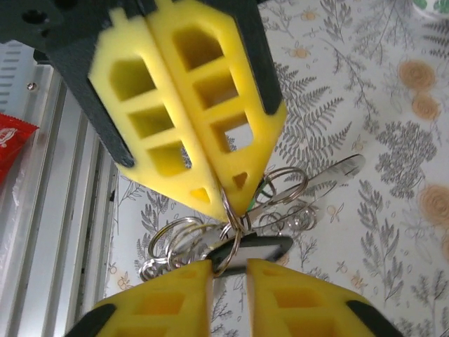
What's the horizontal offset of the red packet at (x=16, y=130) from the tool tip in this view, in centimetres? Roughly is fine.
Left 20 cm
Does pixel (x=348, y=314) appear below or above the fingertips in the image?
Below
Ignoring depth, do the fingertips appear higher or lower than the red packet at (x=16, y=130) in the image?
Lower
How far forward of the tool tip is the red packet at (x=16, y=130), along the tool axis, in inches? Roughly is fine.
7 in
